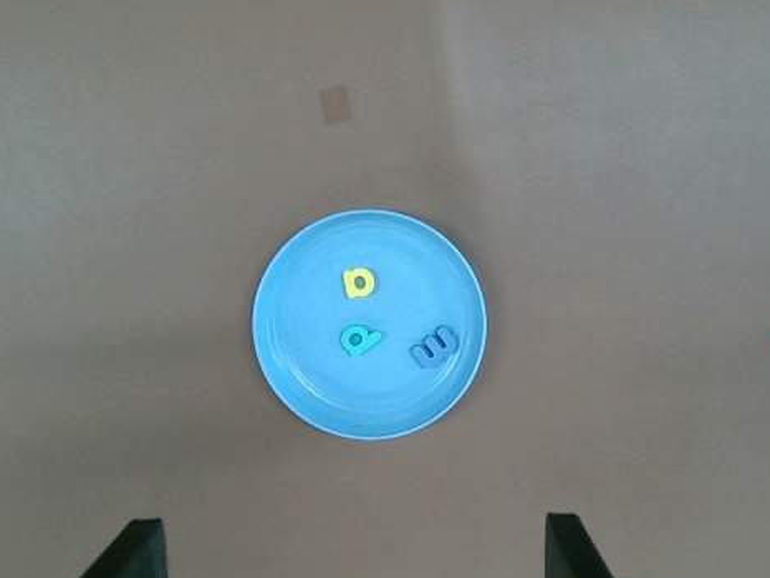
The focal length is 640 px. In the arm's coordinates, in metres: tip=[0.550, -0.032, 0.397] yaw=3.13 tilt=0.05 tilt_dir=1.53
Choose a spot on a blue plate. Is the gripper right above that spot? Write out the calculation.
Blue plate: pixel (370, 307)
Going straight down, the gripper lands at: (388, 294)
Offset right in the image ≈ -0.016 m
Offset up in the image ≈ -0.011 m
Image right, in the arm's axes = (cos(yaw), sin(yaw)) = (cos(3.13), sin(3.13)) = (-1.000, 0.012)
Image up, in the arm's axes = (-sin(yaw), cos(yaw)) = (-0.012, -1.000)
Move = offset right · image right + offset up · image up = -0.016 · (-1.000, 0.012) + (-0.011) · (-0.012, -1.000) = (0.016, 0.011) m
New position = tip + move = (0.550, -0.032) + (0.016, 0.011) = (0.566, -0.021) m
Length of the move = √(0.016² + 0.011²) = 0.019 m
Lined up (within 0.02 m)? 0.019 < 0.02, so yes
